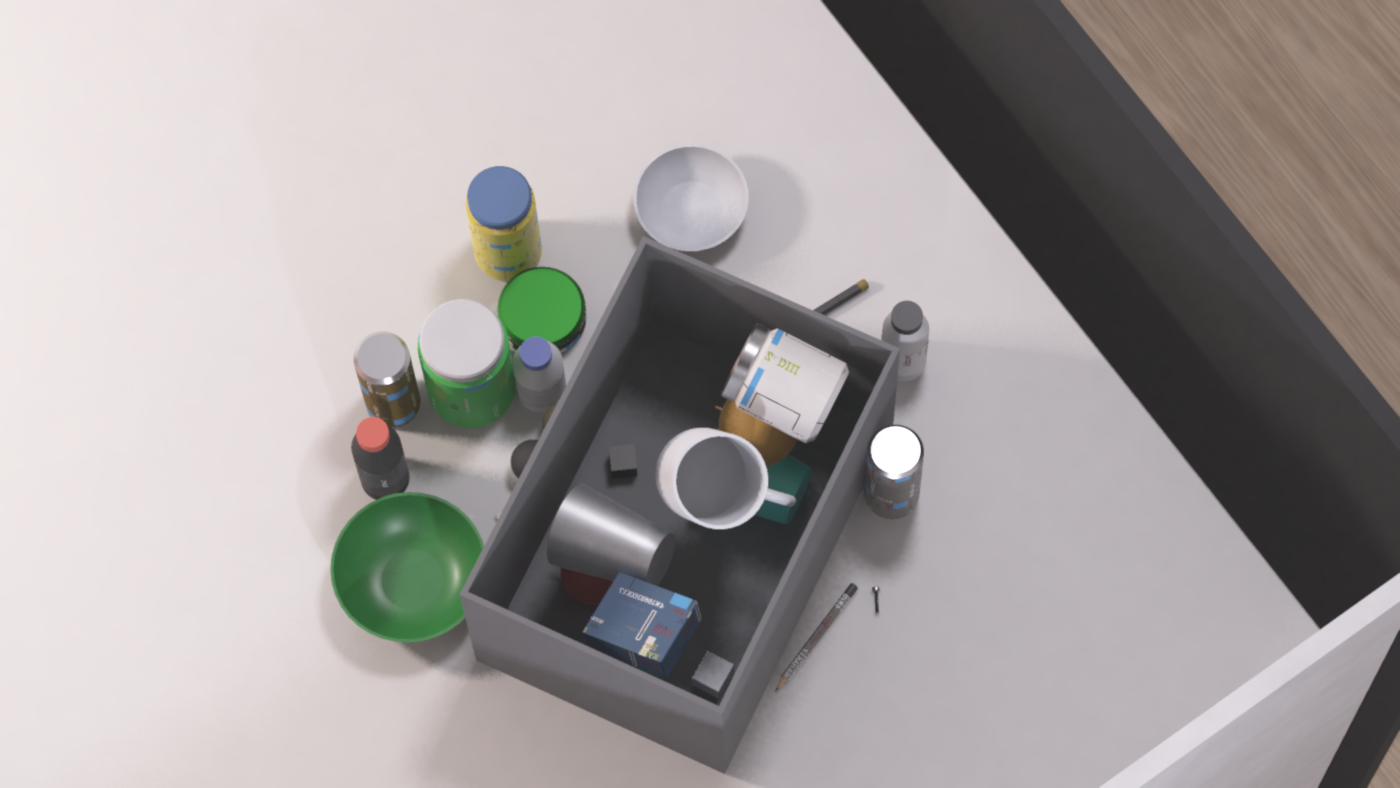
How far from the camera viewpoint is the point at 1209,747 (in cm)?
365.2

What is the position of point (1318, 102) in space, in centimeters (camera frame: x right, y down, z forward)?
(76.2, -35.9, 515.6)

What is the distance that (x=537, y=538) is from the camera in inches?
156.04

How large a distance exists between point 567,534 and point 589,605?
0.14 m

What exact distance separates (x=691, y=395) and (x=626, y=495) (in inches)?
4.66

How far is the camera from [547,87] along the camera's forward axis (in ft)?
13.61

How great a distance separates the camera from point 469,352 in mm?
3907

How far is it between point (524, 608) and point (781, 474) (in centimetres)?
27.7

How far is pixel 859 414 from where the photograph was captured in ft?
13.21

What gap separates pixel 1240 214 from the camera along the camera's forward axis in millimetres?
5110

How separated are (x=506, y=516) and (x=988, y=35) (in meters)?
0.74

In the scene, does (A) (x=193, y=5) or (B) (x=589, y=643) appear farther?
(A) (x=193, y=5)

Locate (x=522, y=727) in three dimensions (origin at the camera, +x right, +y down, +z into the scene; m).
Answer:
(-0.167, 0.313, 3.935)

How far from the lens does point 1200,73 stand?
5172mm

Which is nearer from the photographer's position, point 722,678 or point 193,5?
point 722,678

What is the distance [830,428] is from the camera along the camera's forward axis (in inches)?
158.43
